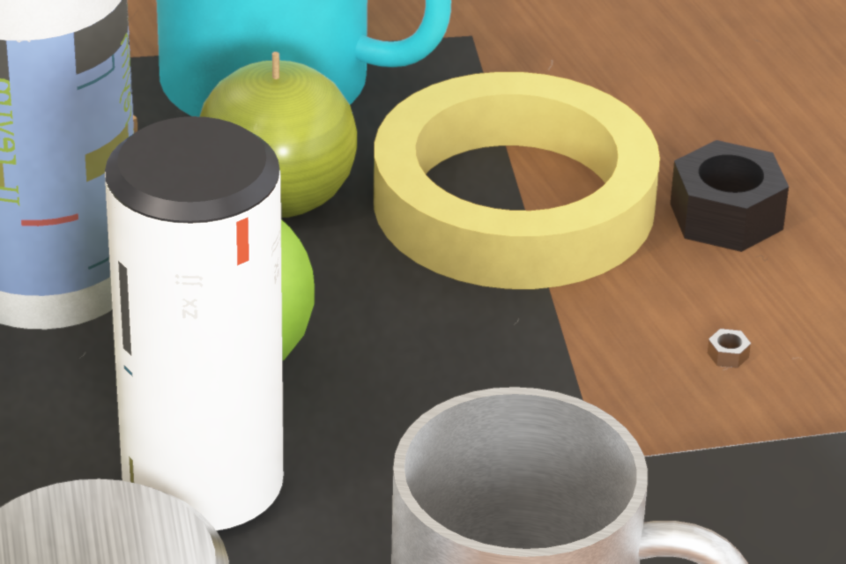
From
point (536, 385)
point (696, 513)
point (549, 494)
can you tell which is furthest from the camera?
point (536, 385)

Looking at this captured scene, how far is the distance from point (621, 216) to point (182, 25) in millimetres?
191

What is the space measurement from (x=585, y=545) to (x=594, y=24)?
449 mm

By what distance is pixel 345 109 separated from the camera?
103.1cm

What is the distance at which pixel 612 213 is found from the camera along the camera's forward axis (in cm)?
101.5

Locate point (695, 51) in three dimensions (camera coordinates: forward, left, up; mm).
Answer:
(1147, -112, 95)

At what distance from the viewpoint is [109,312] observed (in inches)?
39.43

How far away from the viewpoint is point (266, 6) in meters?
1.059

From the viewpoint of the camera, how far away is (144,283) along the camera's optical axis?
847 mm

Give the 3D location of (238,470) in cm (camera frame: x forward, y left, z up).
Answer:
(89.3, 5.9, -6.0)

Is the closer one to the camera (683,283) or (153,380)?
(153,380)

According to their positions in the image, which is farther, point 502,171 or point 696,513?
point 502,171

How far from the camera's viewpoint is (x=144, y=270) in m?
0.844

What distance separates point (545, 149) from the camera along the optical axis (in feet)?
3.570

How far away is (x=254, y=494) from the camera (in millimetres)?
904

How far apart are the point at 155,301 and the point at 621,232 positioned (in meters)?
0.232

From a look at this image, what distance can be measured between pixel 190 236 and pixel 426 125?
242 mm
